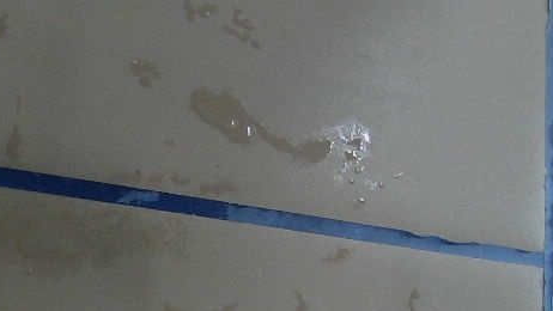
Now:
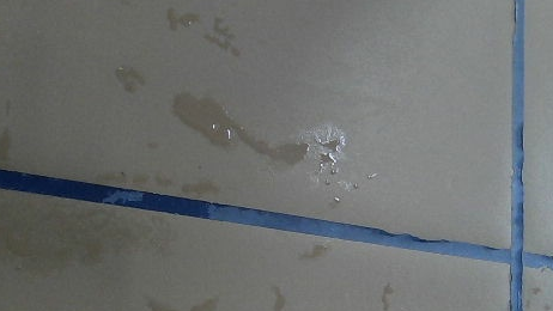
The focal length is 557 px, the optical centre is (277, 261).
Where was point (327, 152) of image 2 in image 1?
[351, 150]
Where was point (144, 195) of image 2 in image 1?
[159, 195]
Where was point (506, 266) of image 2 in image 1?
[539, 269]
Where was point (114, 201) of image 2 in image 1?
[129, 201]
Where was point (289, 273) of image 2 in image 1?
[311, 277]
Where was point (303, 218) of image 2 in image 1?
[326, 219]
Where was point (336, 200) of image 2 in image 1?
[361, 200]
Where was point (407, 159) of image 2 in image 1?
[435, 157]
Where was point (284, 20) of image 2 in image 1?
[306, 11]
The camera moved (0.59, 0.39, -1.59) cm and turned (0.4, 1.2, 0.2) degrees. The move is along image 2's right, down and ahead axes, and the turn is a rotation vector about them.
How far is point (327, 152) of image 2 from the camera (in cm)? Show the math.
In image 1: (351, 150)
Lens distortion: small
Corrected for the turn = (351, 150) rotated by (-0.4, -1.2, -0.2) degrees = (339, 154)
Shift in x = 339 - 327 = 12 px
Pixels from centre = 339 - 277 = 62 px
Depth = (focal length × move right - pixels from centre × move ahead) / shift = (557 × 0.59 - 62 × (-1.59)) / 12 = (328.63 - (-98.58)) / 12 = 427.21 / 12 = 35.6 cm
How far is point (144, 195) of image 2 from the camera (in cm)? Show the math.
In image 1: (159, 195)
Lens distortion: small
Corrected for the turn = (159, 195) rotated by (-0.4, -1.2, -0.2) degrees = (147, 199)
Shift in y = 199 - 195 = 4 px, too small to triangulate
Depth by eye ≈ 31.2 cm
